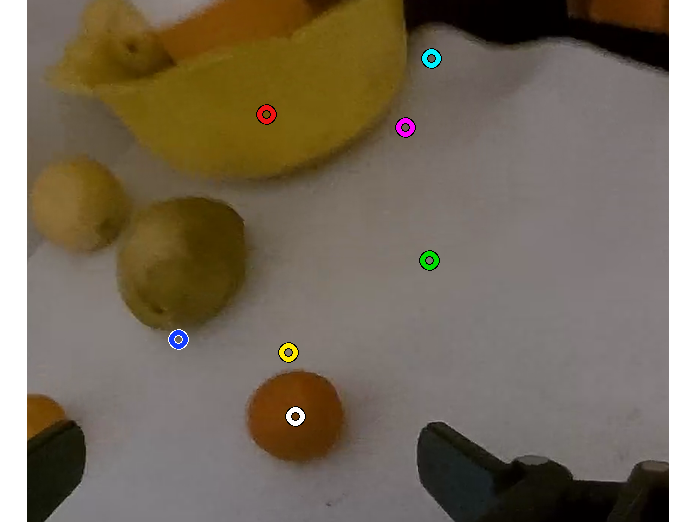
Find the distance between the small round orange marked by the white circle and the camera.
The camera is separated from the small round orange marked by the white circle by 18.6 centimeters.
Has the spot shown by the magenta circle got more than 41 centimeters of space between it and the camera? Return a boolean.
False
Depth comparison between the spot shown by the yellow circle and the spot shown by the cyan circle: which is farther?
Of the spot shown by the yellow circle and the spot shown by the cyan circle, the more distant from the viewpoint is the spot shown by the cyan circle.
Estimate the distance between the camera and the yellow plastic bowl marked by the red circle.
The distance between the lens and the yellow plastic bowl marked by the red circle is 25.3 centimeters.
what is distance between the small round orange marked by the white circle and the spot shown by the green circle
Straight-line distance, the small round orange marked by the white circle to the spot shown by the green circle: 9.7 centimeters.
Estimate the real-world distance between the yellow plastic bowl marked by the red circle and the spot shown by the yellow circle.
As the crow flies, the yellow plastic bowl marked by the red circle to the spot shown by the yellow circle is 10.9 centimeters.
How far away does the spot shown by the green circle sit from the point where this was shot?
The camera sees the spot shown by the green circle at a depth of 24.7 centimeters.
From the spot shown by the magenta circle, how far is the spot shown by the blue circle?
Going straight from the spot shown by the magenta circle to the spot shown by the blue circle covers 16.9 centimeters.
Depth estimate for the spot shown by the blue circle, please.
The camera sees the spot shown by the blue circle at a depth of 25.2 centimeters.
